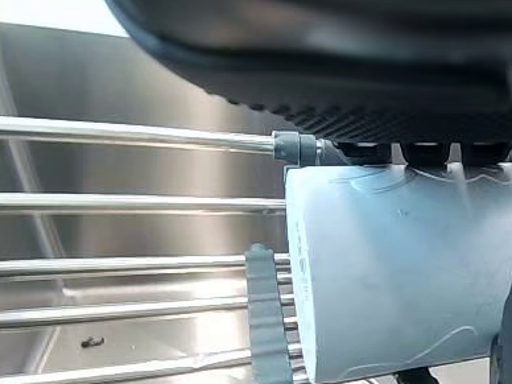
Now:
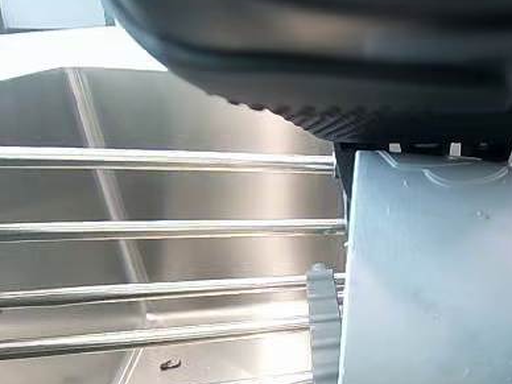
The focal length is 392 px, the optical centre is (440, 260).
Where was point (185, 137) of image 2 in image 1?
[107, 108]
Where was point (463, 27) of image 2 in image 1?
on the gripper
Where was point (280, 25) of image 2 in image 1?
on the gripper
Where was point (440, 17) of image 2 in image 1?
on the gripper
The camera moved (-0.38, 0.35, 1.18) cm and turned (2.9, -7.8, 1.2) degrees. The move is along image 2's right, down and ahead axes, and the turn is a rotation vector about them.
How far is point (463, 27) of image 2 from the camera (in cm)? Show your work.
Same point in image 1: it moves with the camera, so can't triangulate
Estimated depth ≈ 4.4 cm
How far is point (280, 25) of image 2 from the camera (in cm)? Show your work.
Same point in image 1: it moves with the camera, so can't triangulate
Estimated depth ≈ 4.5 cm
